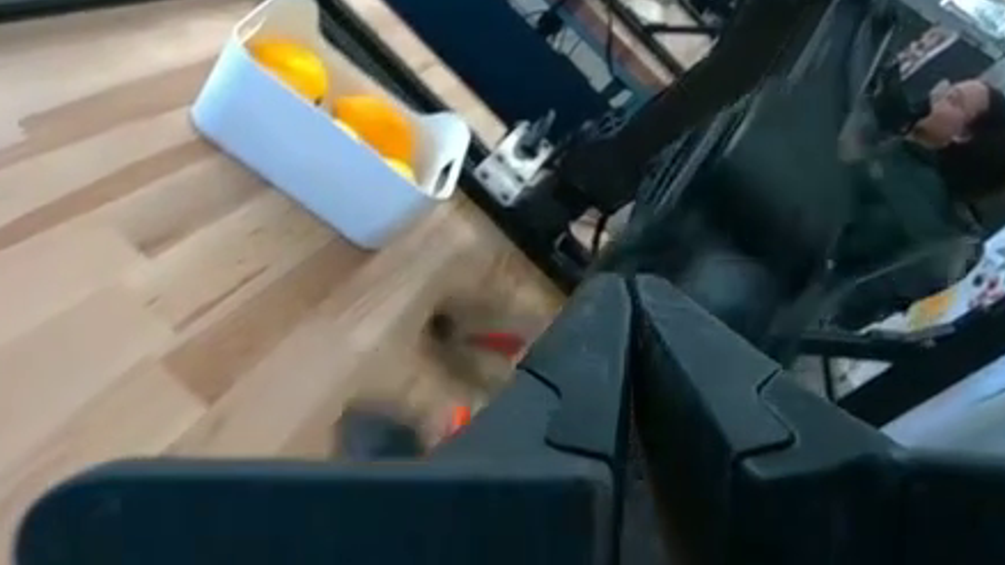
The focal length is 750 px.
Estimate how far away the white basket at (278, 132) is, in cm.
51.8
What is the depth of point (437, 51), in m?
1.790
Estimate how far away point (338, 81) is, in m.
0.642
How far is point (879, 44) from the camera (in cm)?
42.4
